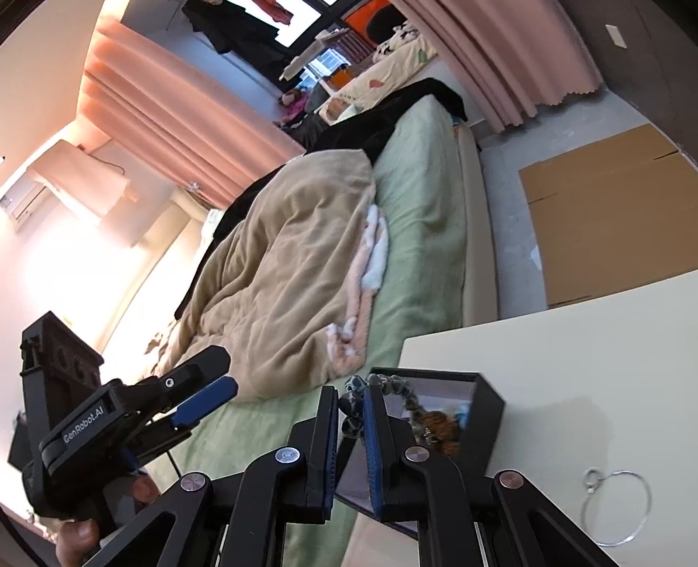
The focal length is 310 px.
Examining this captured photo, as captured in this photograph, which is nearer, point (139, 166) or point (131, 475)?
point (131, 475)

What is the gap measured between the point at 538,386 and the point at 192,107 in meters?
2.119

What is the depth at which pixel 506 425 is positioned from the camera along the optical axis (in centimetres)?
19.2

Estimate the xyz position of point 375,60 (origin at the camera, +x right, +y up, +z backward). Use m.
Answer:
(0.151, 1.310, -1.446)

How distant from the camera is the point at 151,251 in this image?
6.327 feet

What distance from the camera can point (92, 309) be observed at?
155.3cm

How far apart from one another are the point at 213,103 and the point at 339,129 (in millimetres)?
1012

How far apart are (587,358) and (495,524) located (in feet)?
0.620

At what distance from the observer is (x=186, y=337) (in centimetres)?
90.0

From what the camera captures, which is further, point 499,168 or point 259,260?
point 499,168

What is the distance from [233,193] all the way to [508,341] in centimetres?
219.7

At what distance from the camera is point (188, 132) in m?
1.671

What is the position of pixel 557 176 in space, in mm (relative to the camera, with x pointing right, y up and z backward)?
(737, 406, -873)

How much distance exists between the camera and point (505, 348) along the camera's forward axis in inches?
9.26

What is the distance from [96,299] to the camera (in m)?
1.582

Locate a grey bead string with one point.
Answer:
[353, 413]

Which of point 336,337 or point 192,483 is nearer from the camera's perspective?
point 192,483

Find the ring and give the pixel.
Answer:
[617, 503]

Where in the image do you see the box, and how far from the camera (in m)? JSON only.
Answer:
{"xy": [490, 413], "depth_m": 0.183}

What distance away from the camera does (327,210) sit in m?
0.597
